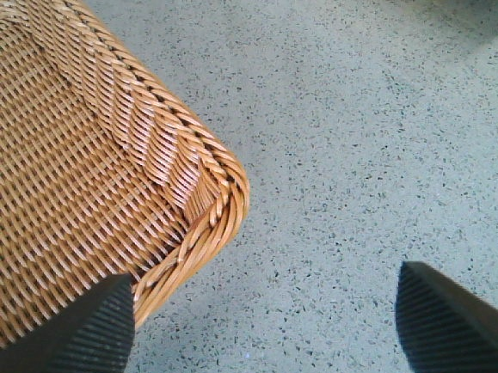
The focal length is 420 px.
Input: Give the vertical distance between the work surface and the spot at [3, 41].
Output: 1.6 centimeters
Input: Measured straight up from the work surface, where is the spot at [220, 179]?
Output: 6.7 centimeters
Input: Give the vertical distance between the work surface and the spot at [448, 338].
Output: 16.2 centimeters
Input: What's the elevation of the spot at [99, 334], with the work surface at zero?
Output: 16.4 centimeters
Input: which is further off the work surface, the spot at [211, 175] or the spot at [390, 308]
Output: The spot at [211, 175]
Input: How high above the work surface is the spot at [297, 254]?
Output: 0.0 centimeters
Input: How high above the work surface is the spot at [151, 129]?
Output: 4.6 centimeters
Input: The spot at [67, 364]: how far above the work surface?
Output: 17.5 centimeters
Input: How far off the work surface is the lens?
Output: 25.3 centimeters
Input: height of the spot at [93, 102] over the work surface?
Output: 2.2 centimeters
